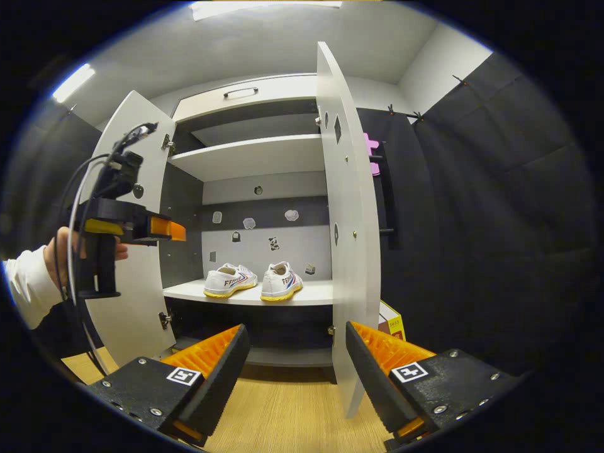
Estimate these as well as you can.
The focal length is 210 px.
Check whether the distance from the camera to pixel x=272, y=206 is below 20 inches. No.
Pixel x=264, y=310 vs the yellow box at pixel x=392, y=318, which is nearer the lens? The yellow box at pixel x=392, y=318.
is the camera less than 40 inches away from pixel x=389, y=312 Yes.
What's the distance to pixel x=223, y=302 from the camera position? 18.1 inches.
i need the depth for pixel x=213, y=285 17.6 inches.
